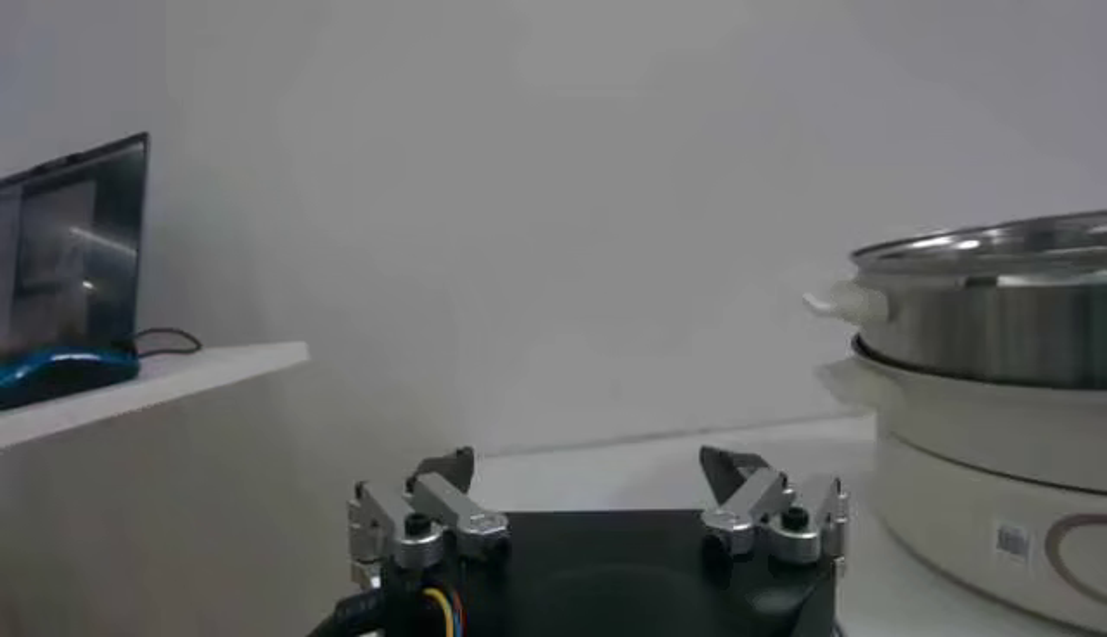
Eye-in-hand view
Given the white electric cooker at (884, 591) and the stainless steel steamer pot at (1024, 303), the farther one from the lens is the white electric cooker.
